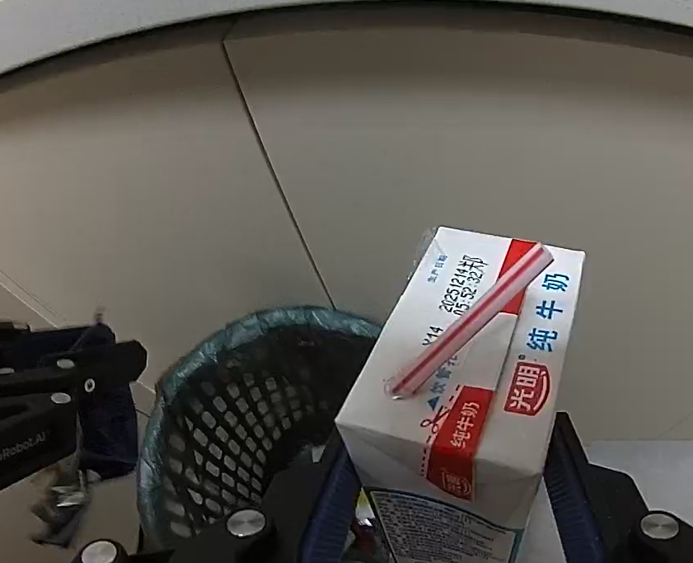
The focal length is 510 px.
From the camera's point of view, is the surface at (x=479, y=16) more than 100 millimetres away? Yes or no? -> Yes
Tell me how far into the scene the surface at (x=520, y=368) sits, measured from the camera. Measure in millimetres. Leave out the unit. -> 97
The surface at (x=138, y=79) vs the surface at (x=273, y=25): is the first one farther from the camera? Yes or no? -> Yes
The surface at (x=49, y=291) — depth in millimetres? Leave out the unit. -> 505
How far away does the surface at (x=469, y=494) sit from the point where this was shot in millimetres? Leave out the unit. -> 95
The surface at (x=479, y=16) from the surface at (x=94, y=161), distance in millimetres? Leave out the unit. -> 241
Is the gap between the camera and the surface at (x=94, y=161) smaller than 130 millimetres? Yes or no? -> No
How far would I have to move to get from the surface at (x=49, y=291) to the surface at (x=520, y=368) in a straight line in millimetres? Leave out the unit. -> 554
